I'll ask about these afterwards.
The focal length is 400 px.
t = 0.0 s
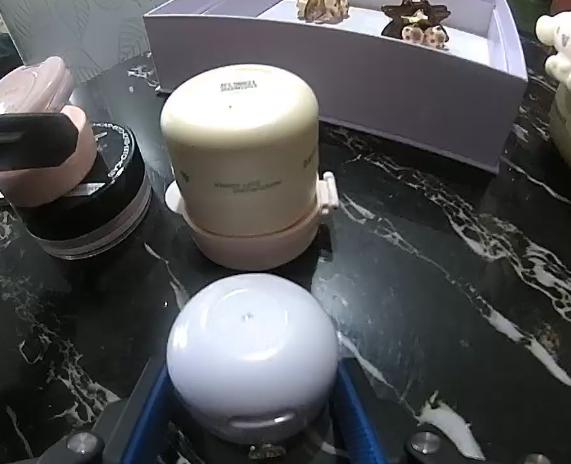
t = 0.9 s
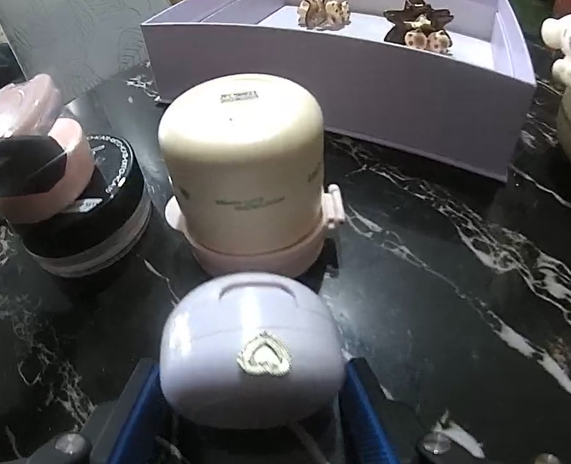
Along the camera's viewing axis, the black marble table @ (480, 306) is 5.6 inches out.
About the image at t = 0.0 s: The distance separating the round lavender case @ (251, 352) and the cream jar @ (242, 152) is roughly 2.2 inches.
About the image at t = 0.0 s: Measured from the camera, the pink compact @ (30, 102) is 4.3 inches away.
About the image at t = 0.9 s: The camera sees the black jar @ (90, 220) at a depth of 5.6 inches.
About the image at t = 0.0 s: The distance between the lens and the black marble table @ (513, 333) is 5.4 inches.
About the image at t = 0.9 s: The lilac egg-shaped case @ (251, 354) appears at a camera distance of 3.4 inches.
